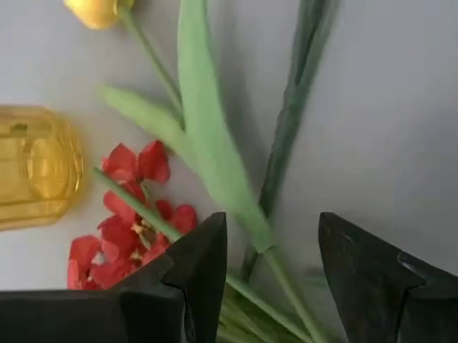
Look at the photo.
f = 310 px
Input: Would a gripper nudging the yellow vase at (10, 171) straight to the image's closest side edge push it left or right?
A: right
B: left
Output: B
Input: If the photo is trimmed a little at a time from the top, which of the long leaf at (291, 113) or the stem at (134, 29) gets cut off first?
A: the long leaf
B: the stem
Output: B
Input: If a waterline drawn on the image rose steadily from its bottom edge, which of the yellow vase at (10, 171) or the long leaf at (291, 113) would it reach first?
A: the long leaf
B: the yellow vase
Output: B
Input: If the image is cropped to the columns between its left edge and the long leaf at (291, 113)'s center, is the yellow tulip at (95, 19)'s center inside the crop?
A: no
B: yes
Output: B
Input: Measuring how far the long leaf at (291, 113) is from the stem at (134, 29), with the tape's end hooked on the stem at (134, 29), which way does the tape run across the photo: right or left?
A: right
B: left
Output: A
Input: Trimming a strip off just one side edge, which side, right or left, would you crop to cut out the stem at (134, 29) but keep the yellow vase at (10, 171)?
A: right
B: left
Output: A
